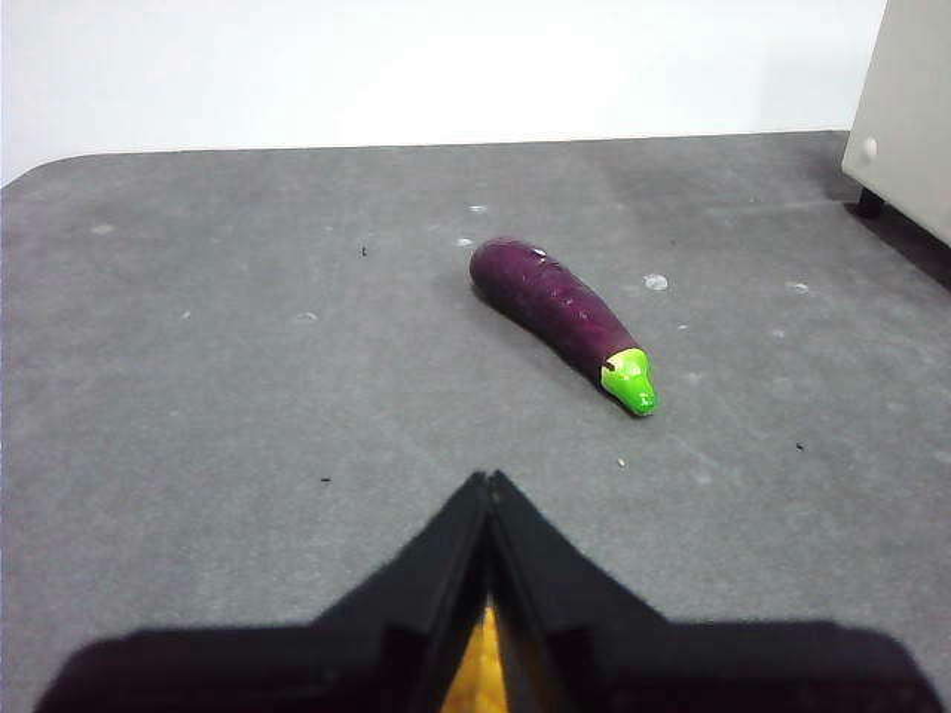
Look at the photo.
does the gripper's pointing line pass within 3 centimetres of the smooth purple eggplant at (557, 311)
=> no
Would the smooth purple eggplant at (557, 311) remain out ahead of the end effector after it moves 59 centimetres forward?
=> no
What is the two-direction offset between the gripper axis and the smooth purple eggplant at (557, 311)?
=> right: 3.8 centimetres, then down: 3.4 centimetres
